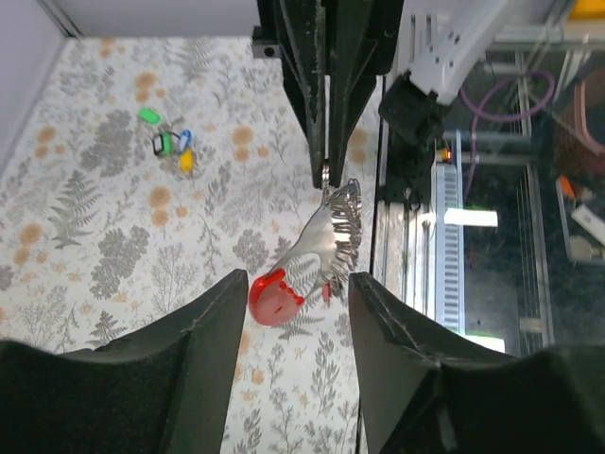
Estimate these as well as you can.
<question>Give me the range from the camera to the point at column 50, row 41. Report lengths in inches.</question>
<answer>roughly 32.1 in</answer>
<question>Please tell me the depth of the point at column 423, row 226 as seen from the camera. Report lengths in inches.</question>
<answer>roughly 22.1 in</answer>
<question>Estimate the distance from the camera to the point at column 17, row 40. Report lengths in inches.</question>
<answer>roughly 29.3 in</answer>
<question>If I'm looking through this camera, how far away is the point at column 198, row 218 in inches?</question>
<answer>roughly 24.0 in</answer>
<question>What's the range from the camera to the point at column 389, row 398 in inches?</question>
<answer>roughly 3.8 in</answer>
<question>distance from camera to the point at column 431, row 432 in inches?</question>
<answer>roughly 2.7 in</answer>
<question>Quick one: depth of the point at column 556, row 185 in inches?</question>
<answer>roughly 22.2 in</answer>
